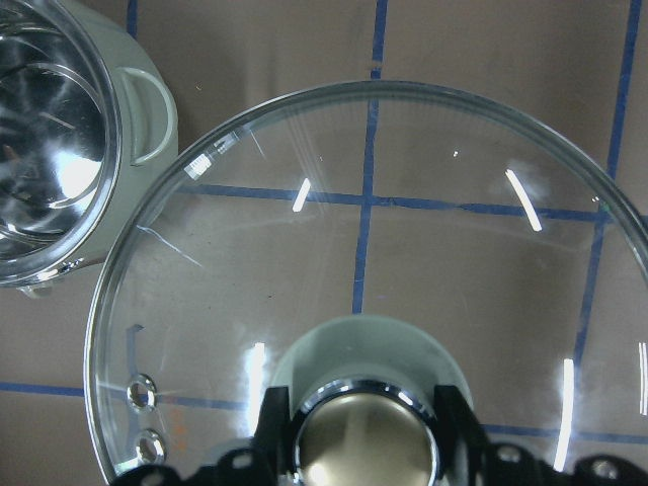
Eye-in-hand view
viewer distance to the surface at (x=502, y=324): 489 mm
the surface at (x=612, y=237) observed depth: 464 mm
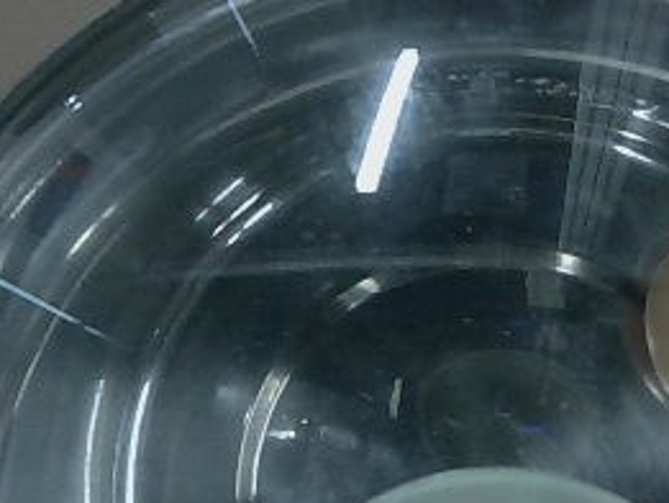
viewer distance to the surface at (x=316, y=229): 275 mm
the surface at (x=390, y=378) observed depth: 297 mm
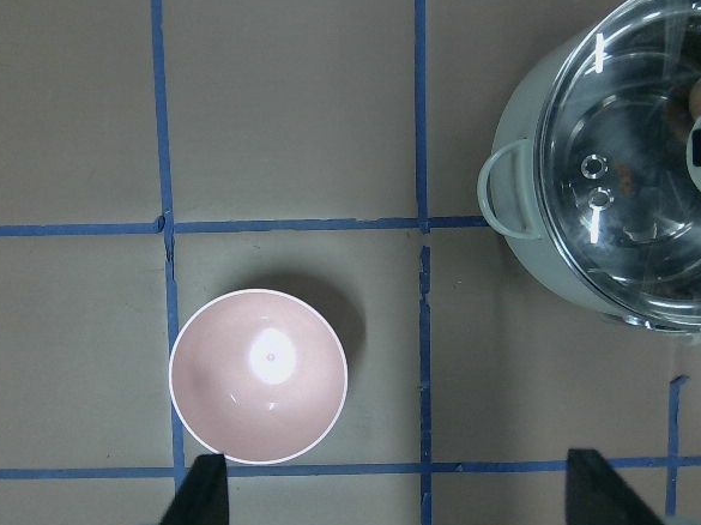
viewer distance to the surface at (x=630, y=200): 473 mm
the surface at (x=325, y=508) observed depth: 542 mm
